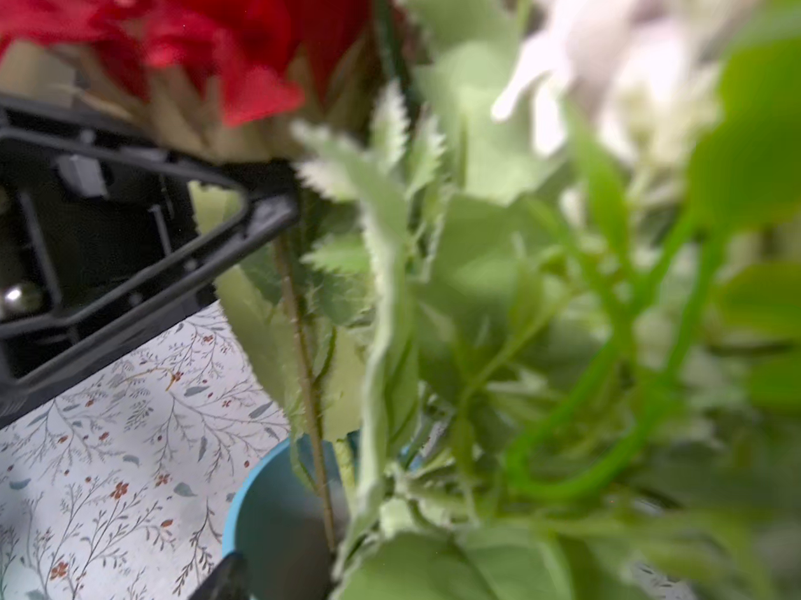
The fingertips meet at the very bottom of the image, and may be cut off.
the blue vase near x=276, y=526 forward distance from tips along the gripper's pointing direction - 5.2 cm
the blue vase near x=276, y=526 left or right of hand - left
